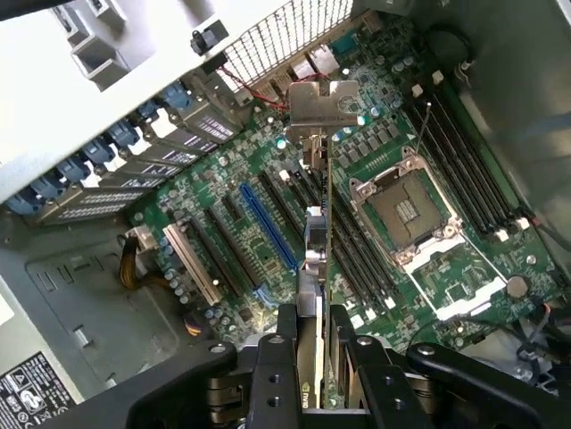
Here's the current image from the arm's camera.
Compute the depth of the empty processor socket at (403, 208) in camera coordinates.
Around 0.321 m.

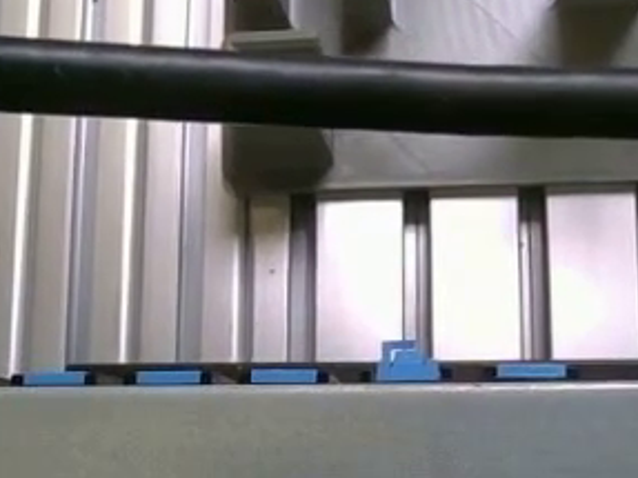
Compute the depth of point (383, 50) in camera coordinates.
Around 0.308 m.

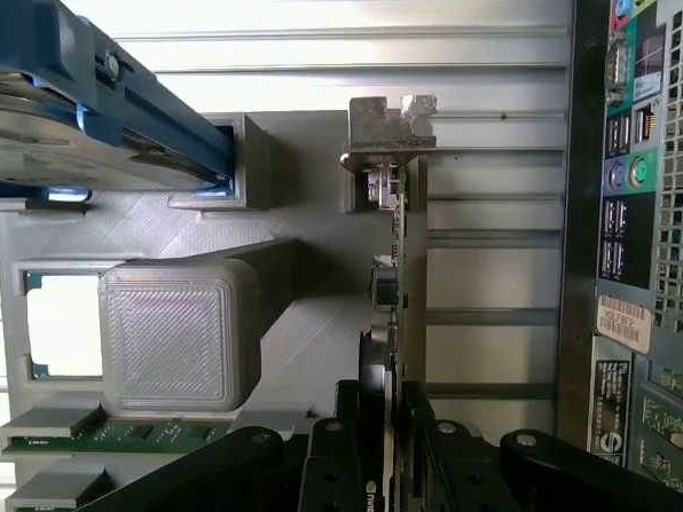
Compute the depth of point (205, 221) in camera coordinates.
Around 0.224 m.

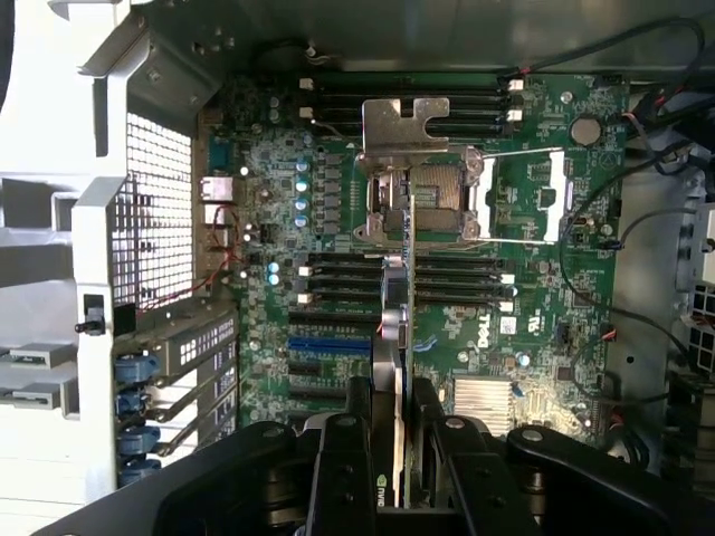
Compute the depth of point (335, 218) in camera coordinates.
Around 0.330 m.

